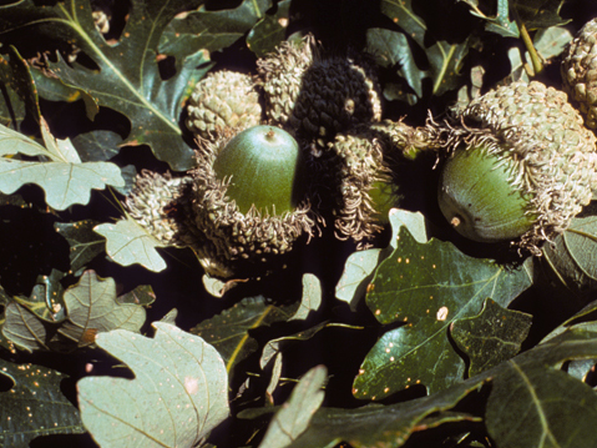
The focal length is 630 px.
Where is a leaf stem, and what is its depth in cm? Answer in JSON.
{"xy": [530, 50], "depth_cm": 15.6}
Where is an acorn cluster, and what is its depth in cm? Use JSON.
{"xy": [480, 146], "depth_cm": 14.1}
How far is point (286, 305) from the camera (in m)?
0.166
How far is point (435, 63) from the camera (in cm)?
17.1
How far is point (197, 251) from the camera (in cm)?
16.2
